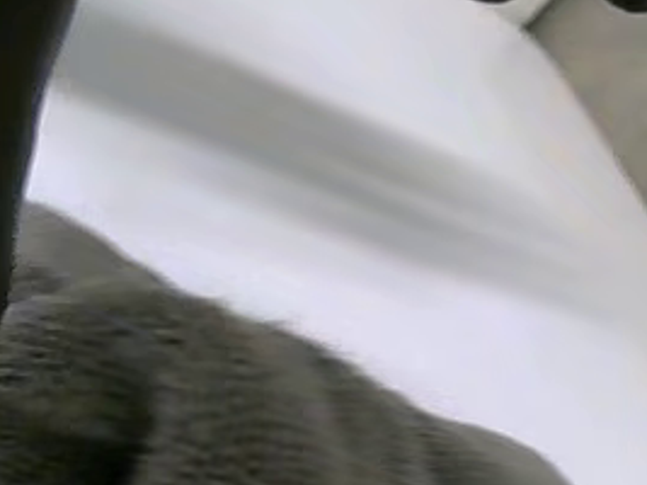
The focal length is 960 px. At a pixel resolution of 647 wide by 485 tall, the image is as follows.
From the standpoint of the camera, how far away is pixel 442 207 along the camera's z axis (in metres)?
0.506

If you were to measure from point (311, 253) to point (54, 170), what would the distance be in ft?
0.353

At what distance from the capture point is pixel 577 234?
2.015ft

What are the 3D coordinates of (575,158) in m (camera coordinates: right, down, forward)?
(0.194, -0.065, 0.728)

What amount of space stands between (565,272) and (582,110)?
333mm

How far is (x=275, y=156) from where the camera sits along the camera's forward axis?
43.2cm

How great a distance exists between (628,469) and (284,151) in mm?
220

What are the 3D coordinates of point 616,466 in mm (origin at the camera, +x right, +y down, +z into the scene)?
(139, 106, 434)

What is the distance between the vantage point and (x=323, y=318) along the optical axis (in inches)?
14.42

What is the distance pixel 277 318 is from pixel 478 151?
0.932 ft

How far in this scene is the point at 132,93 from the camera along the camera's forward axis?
1.291 ft

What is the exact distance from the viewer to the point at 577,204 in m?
0.657

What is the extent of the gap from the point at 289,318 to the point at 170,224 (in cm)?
5.3

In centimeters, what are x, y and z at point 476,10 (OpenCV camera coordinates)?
(13.2, -19.7, 82.8)

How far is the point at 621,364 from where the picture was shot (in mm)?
516

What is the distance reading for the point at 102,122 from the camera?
1.208ft

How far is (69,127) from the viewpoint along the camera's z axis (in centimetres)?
35.2
